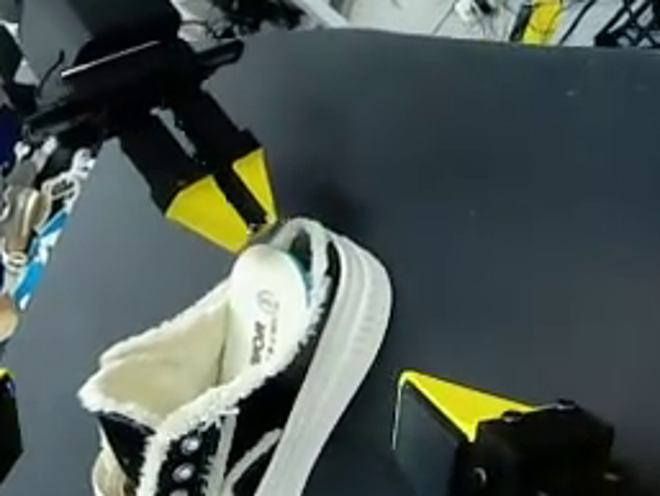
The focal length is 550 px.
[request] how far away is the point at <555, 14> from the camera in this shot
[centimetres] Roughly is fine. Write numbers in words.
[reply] One hundred ten centimetres
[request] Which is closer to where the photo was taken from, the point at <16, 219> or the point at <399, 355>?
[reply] The point at <399, 355>
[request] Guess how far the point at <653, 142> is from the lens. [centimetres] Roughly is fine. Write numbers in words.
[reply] Twenty-one centimetres
